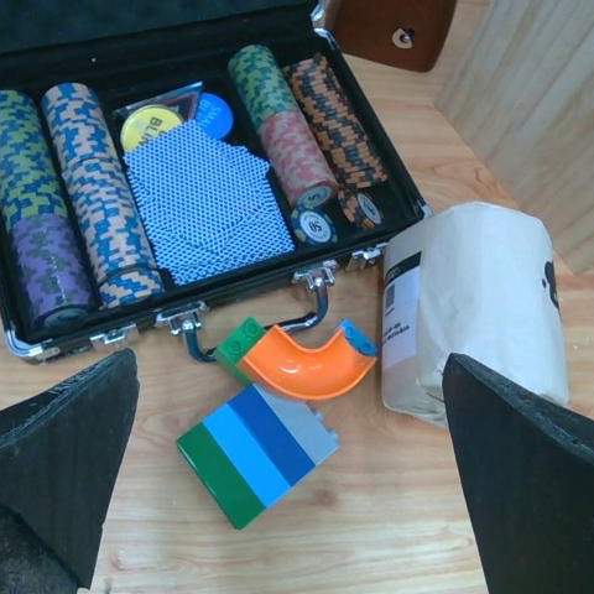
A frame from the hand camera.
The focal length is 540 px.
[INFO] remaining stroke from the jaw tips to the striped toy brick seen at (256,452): 5.0 cm.
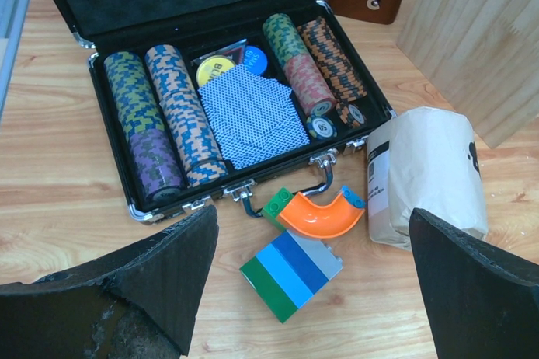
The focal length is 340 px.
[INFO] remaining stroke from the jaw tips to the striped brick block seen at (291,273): 4.6 cm.
